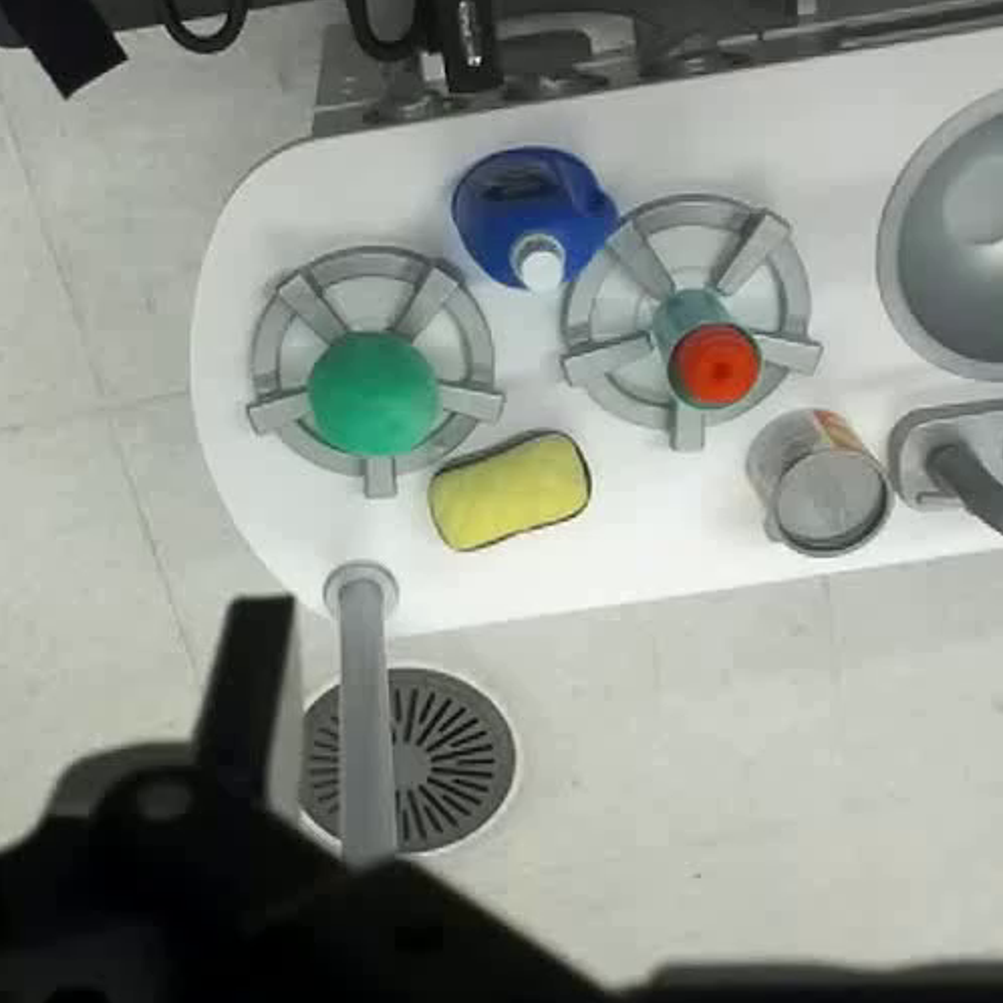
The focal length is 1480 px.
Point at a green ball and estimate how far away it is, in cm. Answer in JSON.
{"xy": [375, 407], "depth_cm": 77.9}
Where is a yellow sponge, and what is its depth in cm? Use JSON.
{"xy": [510, 488], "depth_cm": 83.1}
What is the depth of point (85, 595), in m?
1.498
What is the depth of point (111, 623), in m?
1.513
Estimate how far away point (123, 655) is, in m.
1.530
